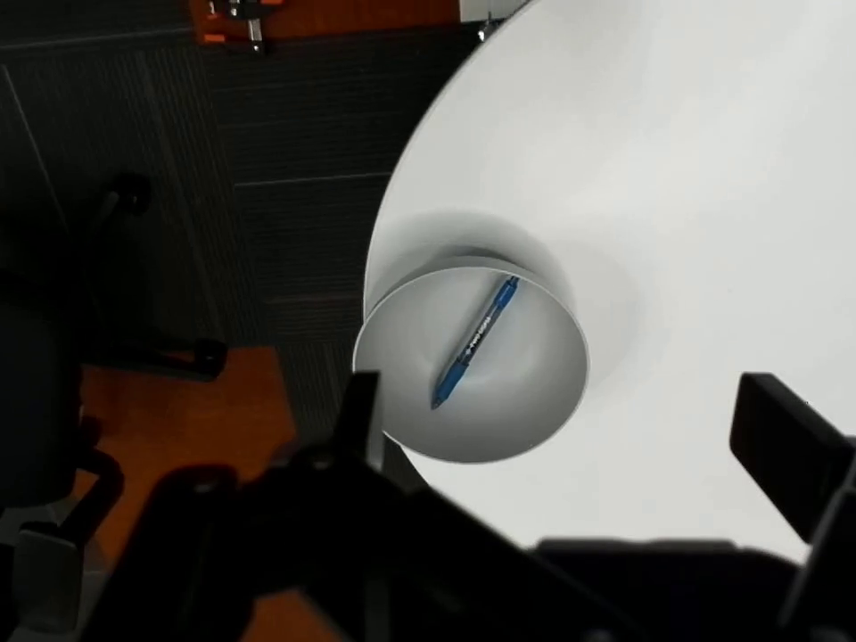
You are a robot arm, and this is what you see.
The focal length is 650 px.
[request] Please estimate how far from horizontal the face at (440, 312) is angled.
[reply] 4°
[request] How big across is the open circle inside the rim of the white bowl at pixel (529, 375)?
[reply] 16.3 centimeters
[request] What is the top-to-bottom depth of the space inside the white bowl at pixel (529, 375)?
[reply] 6.3 centimeters
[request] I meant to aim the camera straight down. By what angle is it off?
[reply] 30°
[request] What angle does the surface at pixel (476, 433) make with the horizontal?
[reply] 75°
